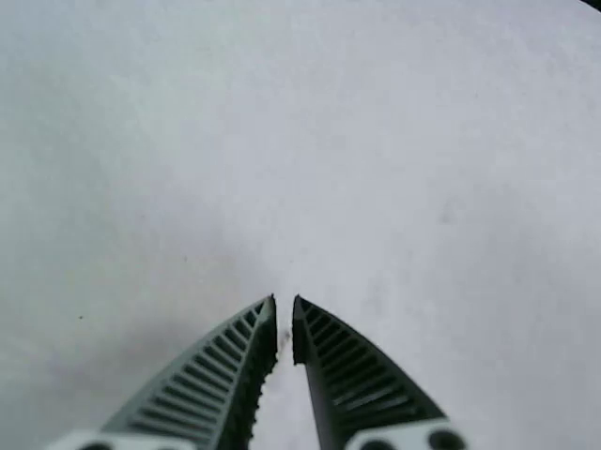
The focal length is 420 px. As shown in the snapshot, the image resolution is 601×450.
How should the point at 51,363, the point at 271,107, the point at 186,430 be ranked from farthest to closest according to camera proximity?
the point at 271,107
the point at 51,363
the point at 186,430

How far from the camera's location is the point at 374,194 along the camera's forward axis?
0.645 ft

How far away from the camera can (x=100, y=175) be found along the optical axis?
17.2cm

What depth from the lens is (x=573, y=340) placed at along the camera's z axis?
19.2 centimetres

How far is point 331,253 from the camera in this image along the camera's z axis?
0.18 m

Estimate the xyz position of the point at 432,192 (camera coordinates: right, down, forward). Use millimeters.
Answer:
(63, -16, 204)

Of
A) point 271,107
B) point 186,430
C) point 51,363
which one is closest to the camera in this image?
point 186,430

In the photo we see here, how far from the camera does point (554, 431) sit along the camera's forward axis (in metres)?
0.17

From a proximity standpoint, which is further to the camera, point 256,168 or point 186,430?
point 256,168

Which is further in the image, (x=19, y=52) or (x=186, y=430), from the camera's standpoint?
(x=19, y=52)

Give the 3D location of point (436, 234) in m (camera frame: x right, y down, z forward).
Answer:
(0.063, 0.004, 0.196)

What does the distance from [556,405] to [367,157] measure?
0.14 m

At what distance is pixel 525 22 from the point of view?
26.2cm

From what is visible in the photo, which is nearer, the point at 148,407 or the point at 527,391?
the point at 148,407

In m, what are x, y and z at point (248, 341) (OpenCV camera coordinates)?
(-0.013, 0.028, 0.104)

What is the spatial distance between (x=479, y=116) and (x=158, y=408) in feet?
0.70

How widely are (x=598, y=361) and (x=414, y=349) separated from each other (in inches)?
3.52

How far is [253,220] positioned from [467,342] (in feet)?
0.34

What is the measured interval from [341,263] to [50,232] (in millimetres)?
114

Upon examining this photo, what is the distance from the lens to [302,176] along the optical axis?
19.2 centimetres

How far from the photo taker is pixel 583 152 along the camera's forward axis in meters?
0.23

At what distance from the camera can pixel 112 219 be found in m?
0.17

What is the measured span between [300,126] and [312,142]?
0.033ft
